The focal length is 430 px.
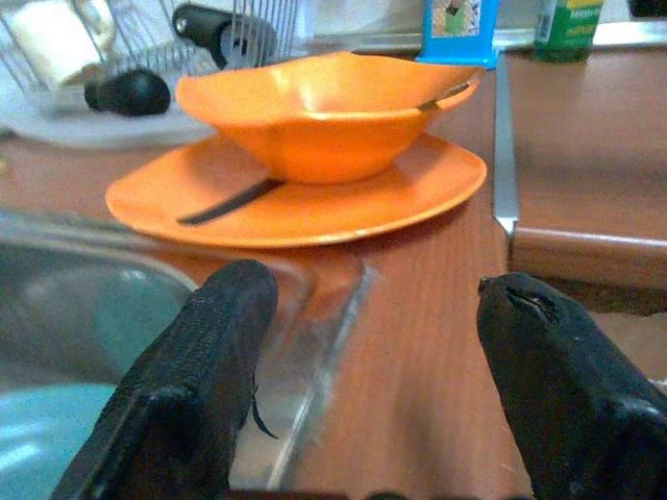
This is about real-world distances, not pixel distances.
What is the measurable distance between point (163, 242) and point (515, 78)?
0.482m

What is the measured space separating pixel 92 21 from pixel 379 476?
0.529 meters

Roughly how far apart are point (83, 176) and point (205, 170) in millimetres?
128

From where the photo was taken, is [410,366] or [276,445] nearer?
[276,445]

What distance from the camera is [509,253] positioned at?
0.800 feet

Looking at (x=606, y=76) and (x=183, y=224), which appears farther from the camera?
(x=606, y=76)

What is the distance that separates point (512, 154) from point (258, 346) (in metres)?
0.292

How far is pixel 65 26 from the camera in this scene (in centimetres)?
43.4

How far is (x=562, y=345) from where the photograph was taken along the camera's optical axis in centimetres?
6.7

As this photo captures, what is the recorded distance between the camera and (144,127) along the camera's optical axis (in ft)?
1.243

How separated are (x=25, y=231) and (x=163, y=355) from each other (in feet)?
0.890

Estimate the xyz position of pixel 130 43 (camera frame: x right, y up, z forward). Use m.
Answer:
(-0.321, 0.322, 0.648)

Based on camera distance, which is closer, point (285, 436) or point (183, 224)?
point (285, 436)

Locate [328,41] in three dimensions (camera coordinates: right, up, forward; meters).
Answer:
(-0.014, 0.372, 0.745)

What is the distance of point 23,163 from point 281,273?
0.331 metres

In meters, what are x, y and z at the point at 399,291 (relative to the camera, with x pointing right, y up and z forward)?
(0.030, -0.020, 0.199)

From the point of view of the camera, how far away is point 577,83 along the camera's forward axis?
0.482 m

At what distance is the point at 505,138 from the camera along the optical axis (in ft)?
1.152

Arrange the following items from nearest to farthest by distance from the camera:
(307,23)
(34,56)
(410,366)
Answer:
(410,366) < (34,56) < (307,23)

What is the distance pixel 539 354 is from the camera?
0.072 meters

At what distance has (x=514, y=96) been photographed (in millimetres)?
459

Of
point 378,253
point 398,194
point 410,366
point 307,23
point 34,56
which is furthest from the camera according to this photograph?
point 307,23

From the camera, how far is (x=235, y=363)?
0.234ft
